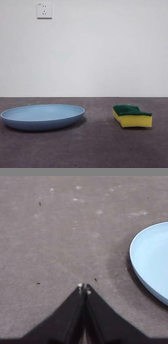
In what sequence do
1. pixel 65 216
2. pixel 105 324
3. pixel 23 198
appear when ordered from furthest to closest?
pixel 23 198
pixel 65 216
pixel 105 324

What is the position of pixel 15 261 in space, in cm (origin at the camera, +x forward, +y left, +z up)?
(33.9, 9.5, -0.2)

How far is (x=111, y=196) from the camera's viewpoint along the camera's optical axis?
0.52m

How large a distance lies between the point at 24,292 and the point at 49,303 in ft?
0.12

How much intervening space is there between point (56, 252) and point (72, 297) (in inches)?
9.69

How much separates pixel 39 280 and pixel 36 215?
185mm

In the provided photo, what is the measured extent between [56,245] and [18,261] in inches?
2.49

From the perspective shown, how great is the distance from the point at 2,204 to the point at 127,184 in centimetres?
29.7

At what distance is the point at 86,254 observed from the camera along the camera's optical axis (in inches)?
13.80

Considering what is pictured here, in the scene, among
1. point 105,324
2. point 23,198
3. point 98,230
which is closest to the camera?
point 105,324

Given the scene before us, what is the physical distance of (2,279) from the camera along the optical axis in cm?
30.8

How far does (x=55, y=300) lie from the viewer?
280 mm

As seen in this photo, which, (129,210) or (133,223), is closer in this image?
(133,223)

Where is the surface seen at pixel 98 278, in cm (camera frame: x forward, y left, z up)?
(31.0, -1.9, -2.3)

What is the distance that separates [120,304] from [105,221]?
198 mm

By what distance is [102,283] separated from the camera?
11.90 inches

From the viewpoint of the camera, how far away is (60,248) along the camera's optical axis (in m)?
0.36

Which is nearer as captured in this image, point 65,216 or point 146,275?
point 146,275

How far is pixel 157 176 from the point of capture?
627mm

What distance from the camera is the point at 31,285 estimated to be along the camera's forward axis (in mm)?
300

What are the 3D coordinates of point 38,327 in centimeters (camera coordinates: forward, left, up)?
(8.8, 1.6, -2.4)

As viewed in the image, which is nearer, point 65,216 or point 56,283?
point 56,283

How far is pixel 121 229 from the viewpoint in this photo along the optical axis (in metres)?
0.41
